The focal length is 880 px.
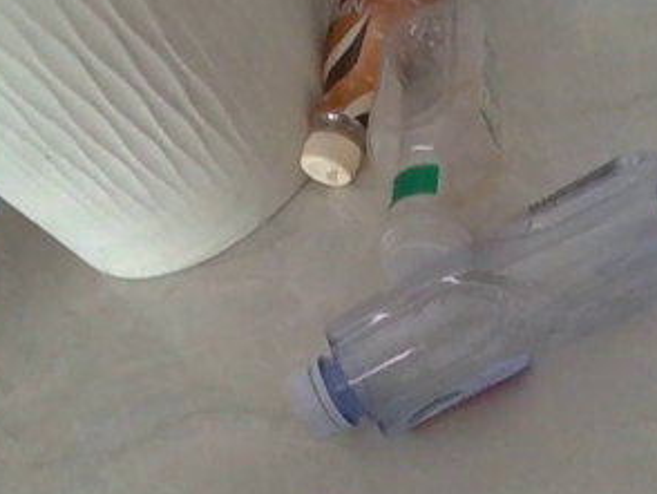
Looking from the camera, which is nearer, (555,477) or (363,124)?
(555,477)

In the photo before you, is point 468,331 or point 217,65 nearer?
point 468,331

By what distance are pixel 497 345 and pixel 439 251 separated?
5.5cm

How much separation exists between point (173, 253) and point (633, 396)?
285mm

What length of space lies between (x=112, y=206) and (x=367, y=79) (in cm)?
15.9

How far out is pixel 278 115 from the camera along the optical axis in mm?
496

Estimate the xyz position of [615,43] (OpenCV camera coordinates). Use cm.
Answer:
(15.5, -10.9, 47.0)

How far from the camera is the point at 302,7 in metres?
0.518

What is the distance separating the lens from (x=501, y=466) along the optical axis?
0.350 meters

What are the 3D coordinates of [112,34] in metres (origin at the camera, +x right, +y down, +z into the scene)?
(-0.102, -0.100, 0.420)

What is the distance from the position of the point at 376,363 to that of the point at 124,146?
19.1cm

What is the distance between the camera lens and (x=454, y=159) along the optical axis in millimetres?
413

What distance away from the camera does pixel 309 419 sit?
14.52 inches

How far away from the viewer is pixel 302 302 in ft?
1.527

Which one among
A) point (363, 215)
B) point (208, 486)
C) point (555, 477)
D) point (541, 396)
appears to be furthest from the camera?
point (363, 215)

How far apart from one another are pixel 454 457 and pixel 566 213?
0.362 ft

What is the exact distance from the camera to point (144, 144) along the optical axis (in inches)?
18.16

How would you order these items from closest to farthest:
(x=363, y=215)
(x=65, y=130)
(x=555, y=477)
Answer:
1. (x=555, y=477)
2. (x=65, y=130)
3. (x=363, y=215)

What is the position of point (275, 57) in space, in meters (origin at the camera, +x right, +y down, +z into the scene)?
(-0.029, -0.105, 0.489)

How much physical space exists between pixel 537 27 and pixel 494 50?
2.7 cm

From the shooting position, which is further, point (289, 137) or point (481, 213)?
point (289, 137)

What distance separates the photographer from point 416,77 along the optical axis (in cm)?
44.5

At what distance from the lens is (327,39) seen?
0.525m
